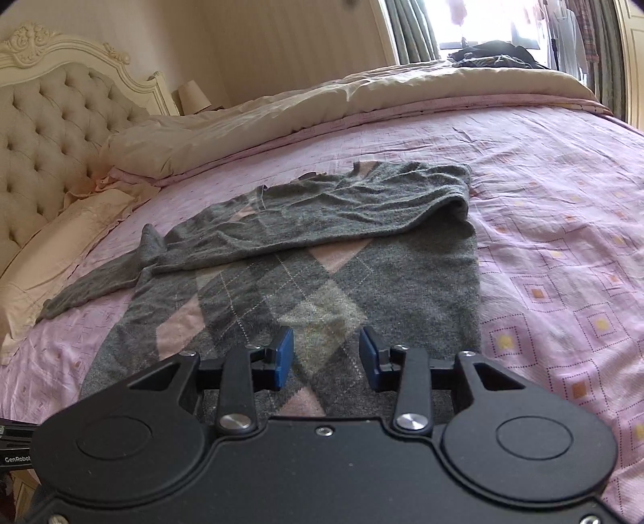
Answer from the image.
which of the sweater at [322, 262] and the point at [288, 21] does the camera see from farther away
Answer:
the point at [288, 21]
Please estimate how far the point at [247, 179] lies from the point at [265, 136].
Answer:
9.9 inches
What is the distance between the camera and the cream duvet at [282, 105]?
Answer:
32.3 inches
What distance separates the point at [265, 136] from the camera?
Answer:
31.6 inches
